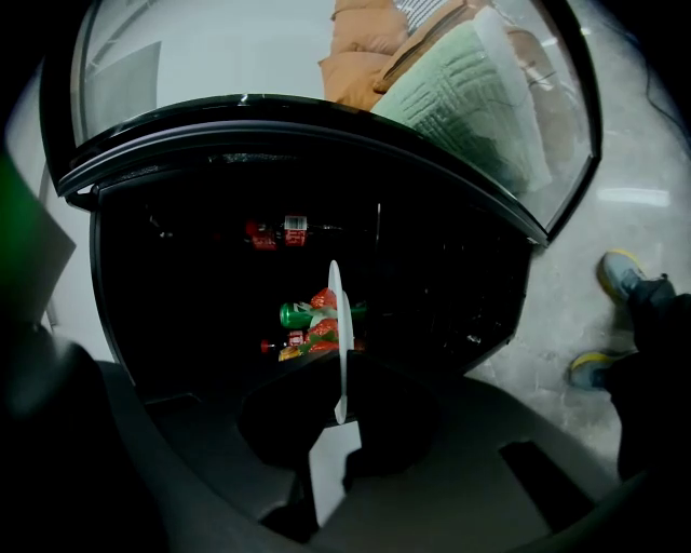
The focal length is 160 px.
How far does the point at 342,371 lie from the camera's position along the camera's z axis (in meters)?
0.10

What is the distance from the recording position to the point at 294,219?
0.22 m

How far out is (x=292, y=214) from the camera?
0.22 meters
